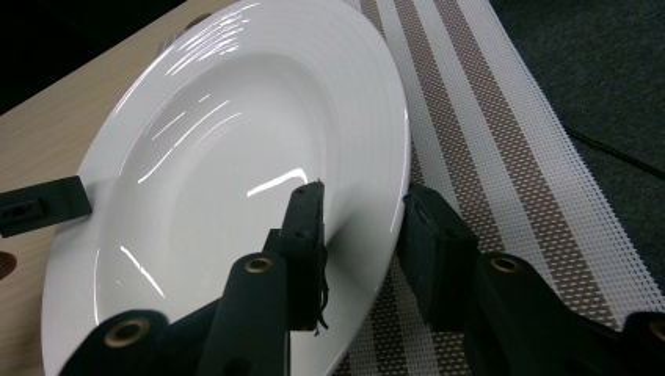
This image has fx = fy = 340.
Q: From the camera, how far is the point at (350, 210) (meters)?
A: 0.106 meters
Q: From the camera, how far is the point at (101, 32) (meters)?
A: 1.458 meters
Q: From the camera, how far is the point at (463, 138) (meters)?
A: 0.161 meters
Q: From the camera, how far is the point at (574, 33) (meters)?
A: 0.885 meters
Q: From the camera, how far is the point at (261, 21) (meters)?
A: 0.194 meters
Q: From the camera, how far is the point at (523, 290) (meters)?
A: 0.061 meters
